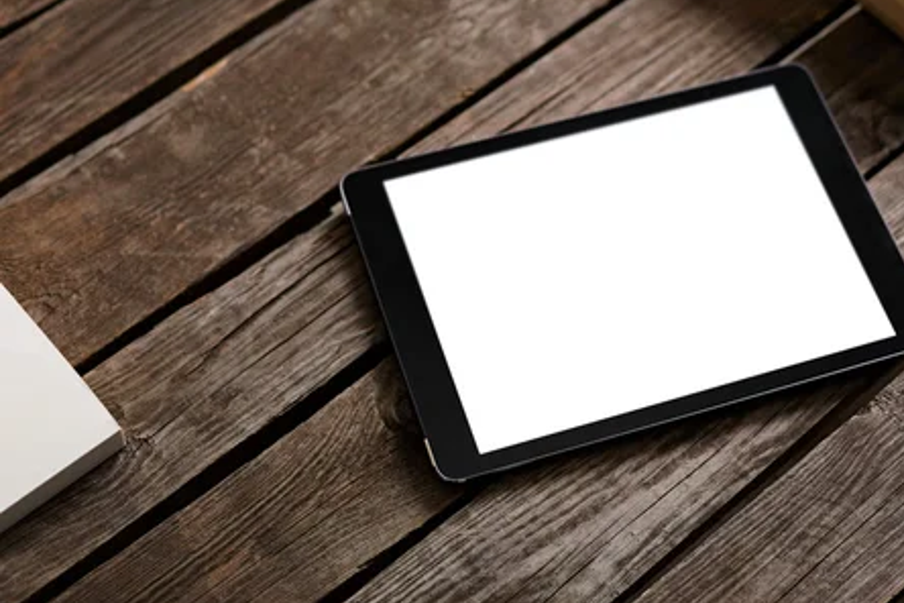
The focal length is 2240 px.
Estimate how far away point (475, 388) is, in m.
1.035
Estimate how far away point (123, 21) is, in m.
1.135
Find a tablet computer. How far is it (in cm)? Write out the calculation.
Position in the image: (628, 267)
Edge pixels: (383, 312), (884, 227)
Apparent size = √((884 - 383)² + (312 - 227)²) = 508 px
Physical size ≈ 24.4 cm
Distance = focal length · physical size / apparent size = 2240 · 24.4 / 508 = 107.6 cm
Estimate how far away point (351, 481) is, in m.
1.020
